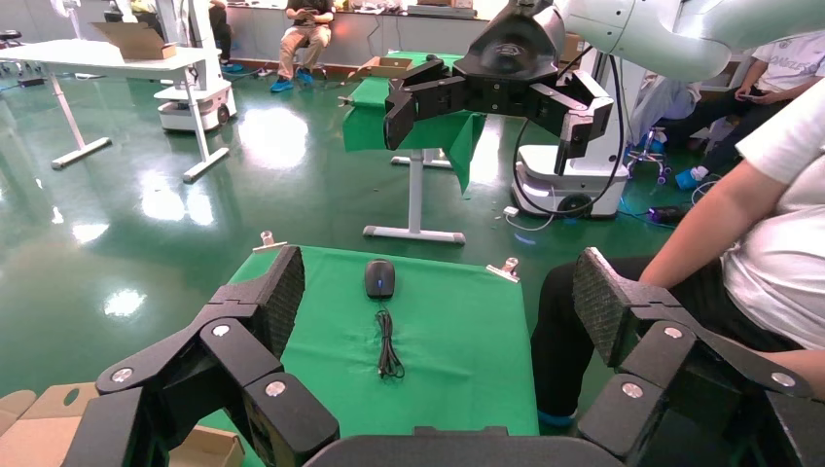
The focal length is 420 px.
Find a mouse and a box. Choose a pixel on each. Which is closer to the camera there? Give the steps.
Mouse: at (379, 276), depth ≈ 84.1 cm
Box: at (38, 422), depth ≈ 58.4 cm
Comparison: 58.4 < 84.1
Answer: box
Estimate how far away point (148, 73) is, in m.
2.431
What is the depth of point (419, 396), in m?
0.653
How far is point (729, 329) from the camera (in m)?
0.624
